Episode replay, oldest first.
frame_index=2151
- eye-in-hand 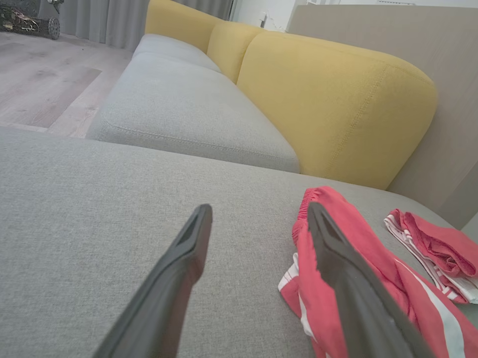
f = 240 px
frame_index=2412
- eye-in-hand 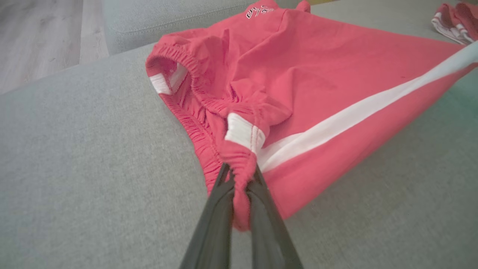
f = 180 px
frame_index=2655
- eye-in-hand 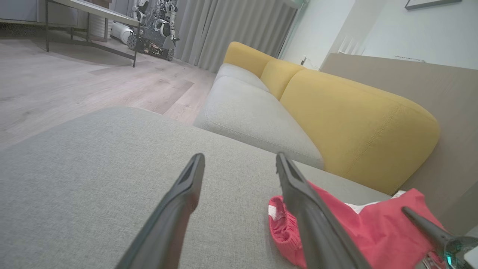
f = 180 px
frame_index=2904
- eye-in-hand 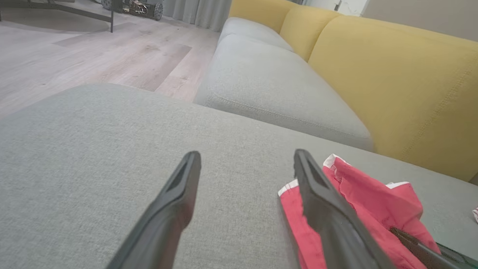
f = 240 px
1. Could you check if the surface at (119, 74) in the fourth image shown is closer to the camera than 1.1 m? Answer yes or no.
no
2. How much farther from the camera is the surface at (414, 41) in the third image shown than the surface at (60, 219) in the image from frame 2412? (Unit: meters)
1.06 m
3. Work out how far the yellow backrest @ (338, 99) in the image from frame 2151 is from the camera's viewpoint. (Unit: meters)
0.69 m
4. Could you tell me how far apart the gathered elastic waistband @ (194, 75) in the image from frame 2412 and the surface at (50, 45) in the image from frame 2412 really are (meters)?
1.50 m
